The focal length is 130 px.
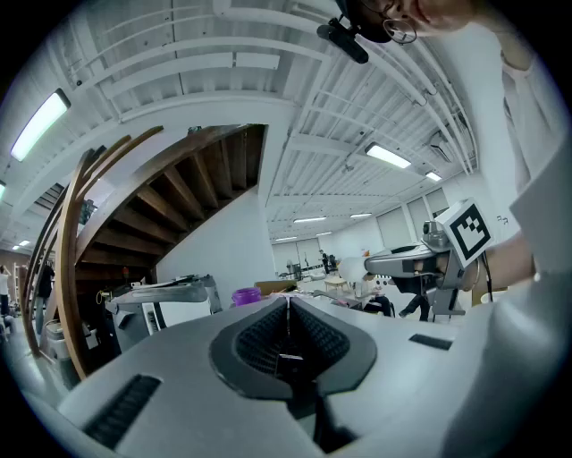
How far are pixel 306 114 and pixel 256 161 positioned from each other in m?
1.052

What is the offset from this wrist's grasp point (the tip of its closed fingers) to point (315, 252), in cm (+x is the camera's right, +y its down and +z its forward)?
(109.8, 89.5, 519.8)

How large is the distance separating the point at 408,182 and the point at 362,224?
2.264 metres

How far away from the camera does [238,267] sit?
6.657ft

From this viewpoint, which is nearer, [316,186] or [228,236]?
[228,236]

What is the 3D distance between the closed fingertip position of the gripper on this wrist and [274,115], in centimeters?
142.3

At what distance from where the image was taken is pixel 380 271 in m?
0.180

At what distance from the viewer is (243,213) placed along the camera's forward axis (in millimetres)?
2226

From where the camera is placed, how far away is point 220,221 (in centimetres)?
202.1

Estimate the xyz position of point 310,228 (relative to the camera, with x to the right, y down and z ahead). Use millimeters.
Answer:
(853, -20, 4930)

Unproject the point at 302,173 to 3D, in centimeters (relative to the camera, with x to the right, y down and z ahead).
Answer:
(28.7, -105.3, 246.2)

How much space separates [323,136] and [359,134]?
558 millimetres

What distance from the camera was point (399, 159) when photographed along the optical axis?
1.639m

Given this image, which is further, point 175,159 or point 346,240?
point 346,240

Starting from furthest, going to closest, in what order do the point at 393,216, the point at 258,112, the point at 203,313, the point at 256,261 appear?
the point at 393,216 > the point at 256,261 > the point at 258,112 > the point at 203,313

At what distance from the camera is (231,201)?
6.852 ft

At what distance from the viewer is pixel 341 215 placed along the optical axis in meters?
4.855

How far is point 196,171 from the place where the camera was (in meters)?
1.108

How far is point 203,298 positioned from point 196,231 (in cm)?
141.0

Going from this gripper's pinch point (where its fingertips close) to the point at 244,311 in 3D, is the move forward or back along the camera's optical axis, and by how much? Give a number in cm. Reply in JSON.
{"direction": "back", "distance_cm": 3.1}

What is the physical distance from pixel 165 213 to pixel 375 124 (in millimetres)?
2825

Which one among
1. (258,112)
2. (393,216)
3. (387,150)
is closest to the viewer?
(258,112)

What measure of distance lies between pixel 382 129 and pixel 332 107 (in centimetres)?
90.9

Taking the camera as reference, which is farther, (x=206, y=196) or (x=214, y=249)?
(x=214, y=249)

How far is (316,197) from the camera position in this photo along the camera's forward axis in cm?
345.8

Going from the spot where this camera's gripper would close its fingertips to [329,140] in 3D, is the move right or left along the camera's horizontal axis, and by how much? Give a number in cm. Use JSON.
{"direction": "right", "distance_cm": 57.6}

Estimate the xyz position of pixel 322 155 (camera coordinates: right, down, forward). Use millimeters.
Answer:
(564, -1204, 2003)
